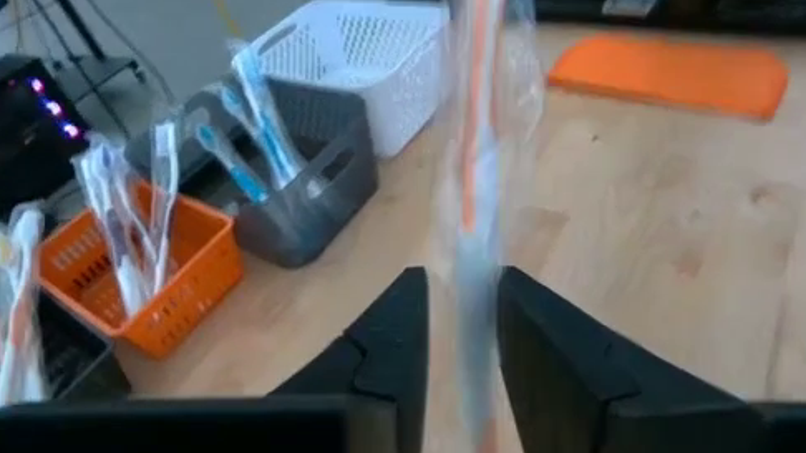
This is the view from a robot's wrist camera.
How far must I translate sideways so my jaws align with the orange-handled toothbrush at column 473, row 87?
0.3 cm to the right
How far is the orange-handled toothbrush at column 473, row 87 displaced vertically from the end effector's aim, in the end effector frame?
3.8 cm up
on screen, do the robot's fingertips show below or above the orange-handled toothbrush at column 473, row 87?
below
